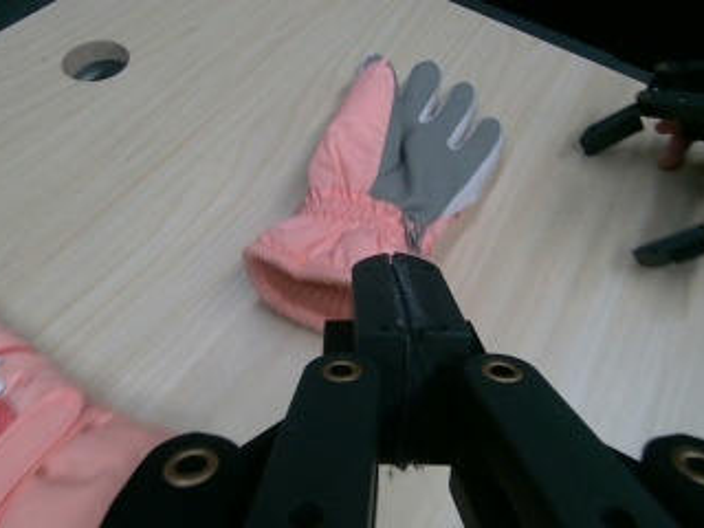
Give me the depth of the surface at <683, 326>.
It's roughly 288 mm from the lens.
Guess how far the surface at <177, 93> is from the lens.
Looks like 354 mm.
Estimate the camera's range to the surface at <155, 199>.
Roughly 306 mm from the viewpoint.
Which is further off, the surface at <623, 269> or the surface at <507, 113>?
My answer is the surface at <507, 113>.
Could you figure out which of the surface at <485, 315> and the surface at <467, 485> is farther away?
The surface at <485, 315> is the farther one.
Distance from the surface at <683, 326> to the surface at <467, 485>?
It comes to 281 mm.
